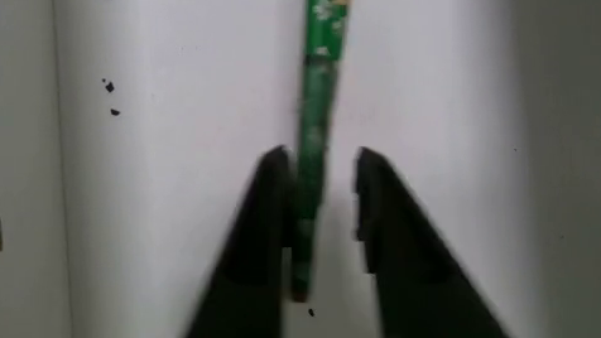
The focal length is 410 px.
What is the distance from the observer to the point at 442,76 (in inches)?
8.03

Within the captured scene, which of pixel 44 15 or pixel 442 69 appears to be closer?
pixel 44 15

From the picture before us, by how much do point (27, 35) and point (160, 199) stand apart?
0.257 ft

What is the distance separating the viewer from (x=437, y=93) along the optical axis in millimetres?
203

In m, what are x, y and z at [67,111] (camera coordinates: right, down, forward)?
(-0.099, -0.024, 0.171)

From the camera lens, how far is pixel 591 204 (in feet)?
0.707

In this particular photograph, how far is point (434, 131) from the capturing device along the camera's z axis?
20.1cm

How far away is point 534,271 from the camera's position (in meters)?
0.206

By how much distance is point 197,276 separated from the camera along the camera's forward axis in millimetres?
176

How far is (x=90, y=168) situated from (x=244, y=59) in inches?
3.22

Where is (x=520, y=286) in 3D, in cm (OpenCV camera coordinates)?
(11.0, 5.9, 20.4)

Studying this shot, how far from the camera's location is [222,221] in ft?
0.587

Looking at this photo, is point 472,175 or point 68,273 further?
point 472,175

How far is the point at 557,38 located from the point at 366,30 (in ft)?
0.351

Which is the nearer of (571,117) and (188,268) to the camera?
(188,268)

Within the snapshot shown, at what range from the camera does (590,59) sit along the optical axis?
8.71 inches

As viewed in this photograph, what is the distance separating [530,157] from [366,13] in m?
0.111

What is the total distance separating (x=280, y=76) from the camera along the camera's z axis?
0.188 m

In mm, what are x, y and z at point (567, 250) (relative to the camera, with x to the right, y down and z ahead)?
(138, 42, 211)

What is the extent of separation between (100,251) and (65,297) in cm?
2.1

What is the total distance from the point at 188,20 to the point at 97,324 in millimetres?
137
